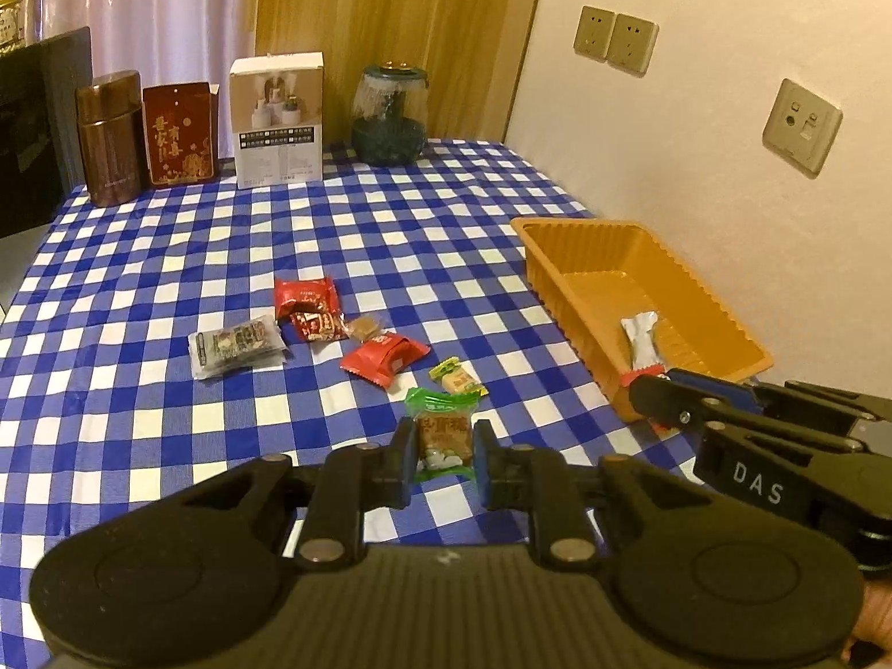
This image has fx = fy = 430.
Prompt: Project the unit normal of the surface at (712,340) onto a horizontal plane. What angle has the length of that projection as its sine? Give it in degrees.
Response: around 78 deg

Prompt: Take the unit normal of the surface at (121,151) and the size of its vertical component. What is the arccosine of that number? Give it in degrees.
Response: around 86 deg

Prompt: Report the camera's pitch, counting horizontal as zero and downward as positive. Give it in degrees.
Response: around 44 deg

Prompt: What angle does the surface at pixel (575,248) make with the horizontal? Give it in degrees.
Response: around 75 deg

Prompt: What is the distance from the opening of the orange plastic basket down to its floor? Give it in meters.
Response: around 0.065 m

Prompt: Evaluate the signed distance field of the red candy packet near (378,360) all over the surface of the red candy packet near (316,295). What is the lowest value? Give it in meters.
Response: around 0.056 m

